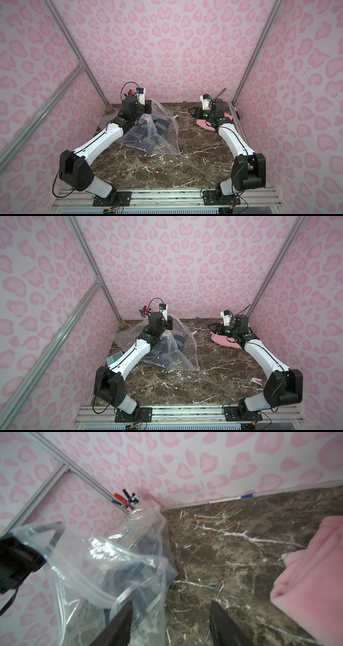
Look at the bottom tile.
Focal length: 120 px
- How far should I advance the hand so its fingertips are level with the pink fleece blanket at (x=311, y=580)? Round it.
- It's 8 centimetres.
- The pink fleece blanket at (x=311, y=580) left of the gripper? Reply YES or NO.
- NO
